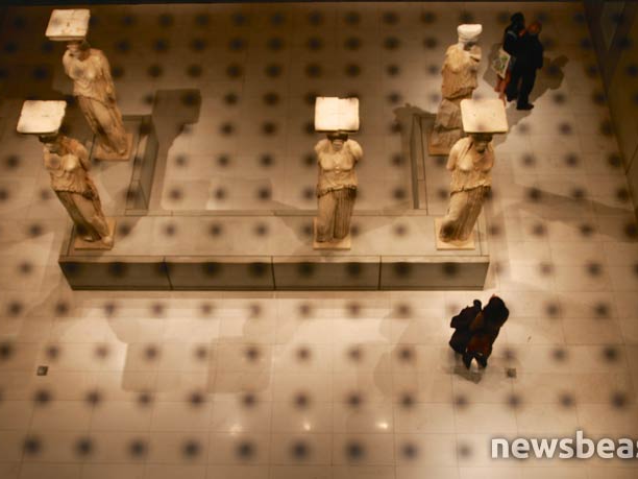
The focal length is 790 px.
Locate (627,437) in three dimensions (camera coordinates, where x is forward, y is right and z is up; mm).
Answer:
(8609, 3363, -2163)

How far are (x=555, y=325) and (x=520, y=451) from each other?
164cm

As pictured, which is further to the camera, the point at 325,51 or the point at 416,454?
the point at 325,51

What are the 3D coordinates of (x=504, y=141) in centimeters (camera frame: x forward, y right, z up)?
(1079, 253, 134)

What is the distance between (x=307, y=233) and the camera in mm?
9548

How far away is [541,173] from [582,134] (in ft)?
3.07

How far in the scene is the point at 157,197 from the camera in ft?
34.2

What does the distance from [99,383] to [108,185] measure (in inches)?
102

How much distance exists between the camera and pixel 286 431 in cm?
874

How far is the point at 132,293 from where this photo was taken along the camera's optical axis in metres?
9.72

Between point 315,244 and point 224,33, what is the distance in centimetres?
438

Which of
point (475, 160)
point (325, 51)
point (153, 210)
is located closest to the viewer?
point (475, 160)

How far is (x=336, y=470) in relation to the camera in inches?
335

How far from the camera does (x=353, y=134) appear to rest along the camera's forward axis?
10872 millimetres

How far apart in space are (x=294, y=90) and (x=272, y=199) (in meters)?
1.97

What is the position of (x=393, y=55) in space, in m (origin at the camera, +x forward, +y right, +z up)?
(11.75, 1.11, 2.73)

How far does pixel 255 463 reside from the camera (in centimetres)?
855

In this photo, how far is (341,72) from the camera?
11646mm

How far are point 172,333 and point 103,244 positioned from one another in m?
1.34

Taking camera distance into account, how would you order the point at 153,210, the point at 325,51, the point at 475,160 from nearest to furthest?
the point at 475,160 → the point at 153,210 → the point at 325,51

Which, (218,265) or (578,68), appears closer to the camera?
(218,265)

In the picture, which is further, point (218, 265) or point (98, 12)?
point (98, 12)

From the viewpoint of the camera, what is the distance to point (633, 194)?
10190 mm
